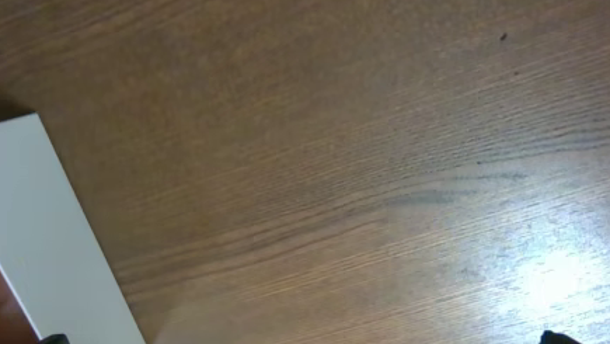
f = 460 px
Give an estimate of the distance between the spot at pixel x=485, y=98 and the spot at pixel x=140, y=142. [cm] Round it. Don't use digits.
Twenty-two centimetres
Quick one: depth of the spot at pixel x=425, y=54 in cm? Round it. Don't use digits.
Twenty-eight centimetres
What's the range from the camera to the spot at pixel x=157, y=143 in cm? Round it. Don't use digits.
Thirty centimetres
Tell me the distance from the viewpoint to the spot at pixel x=140, y=142. [cm] Round it. Don't use digits.
Thirty centimetres
